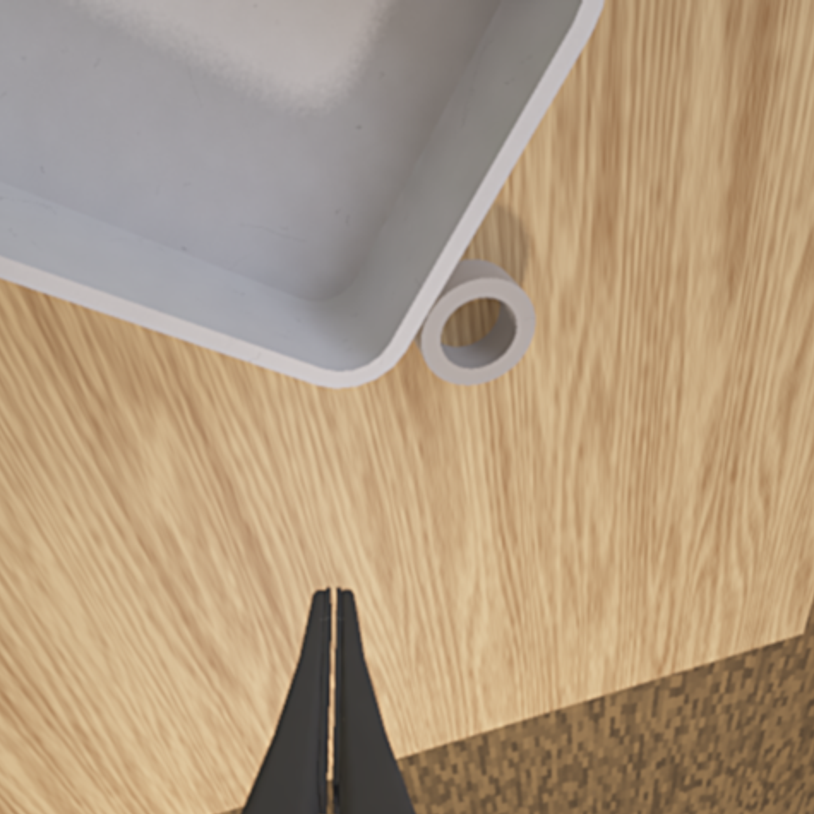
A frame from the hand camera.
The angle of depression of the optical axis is 53 deg.
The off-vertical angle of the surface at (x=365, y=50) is 90 deg.
